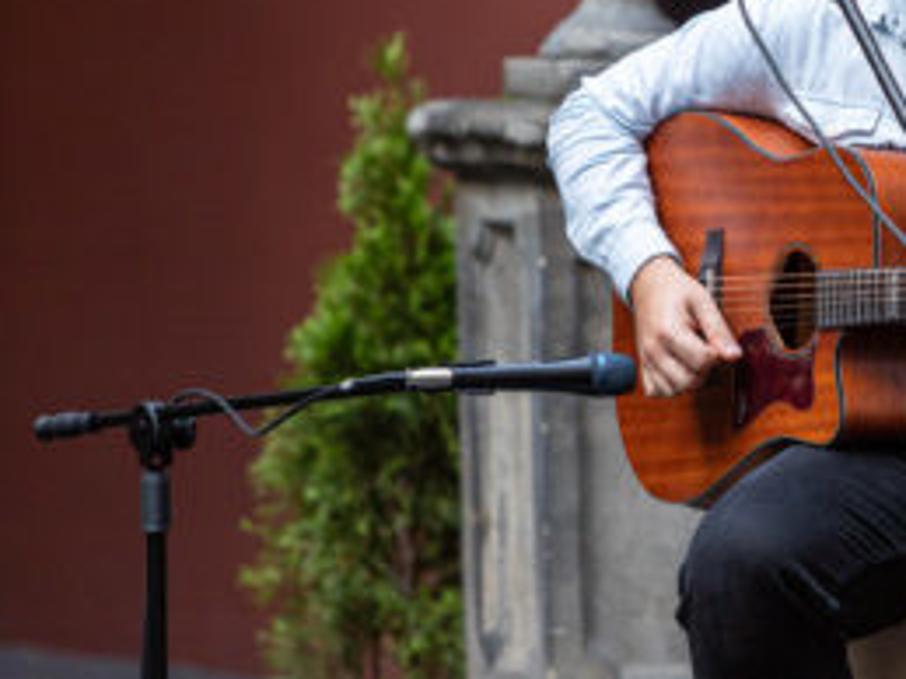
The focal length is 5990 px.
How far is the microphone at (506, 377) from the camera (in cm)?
658.6
